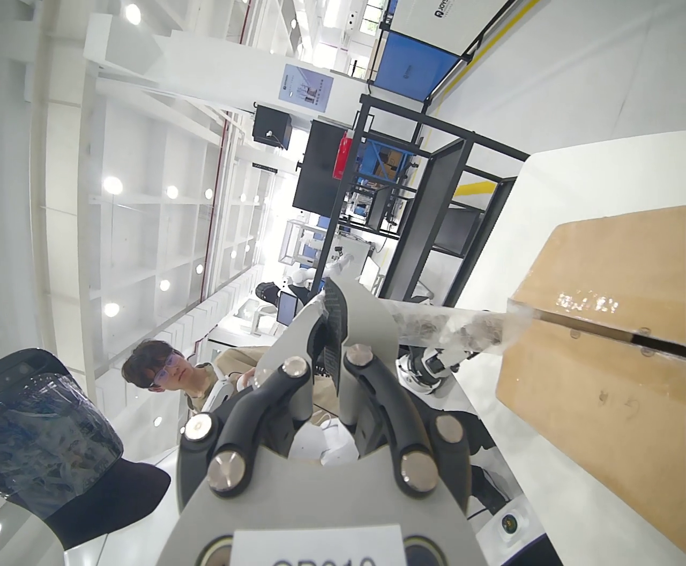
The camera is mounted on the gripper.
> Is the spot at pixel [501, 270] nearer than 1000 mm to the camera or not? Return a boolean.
True
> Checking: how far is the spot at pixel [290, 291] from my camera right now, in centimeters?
179.6 cm.
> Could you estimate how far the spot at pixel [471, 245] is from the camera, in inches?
46.9 in.
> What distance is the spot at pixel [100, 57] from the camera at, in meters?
2.254 m.
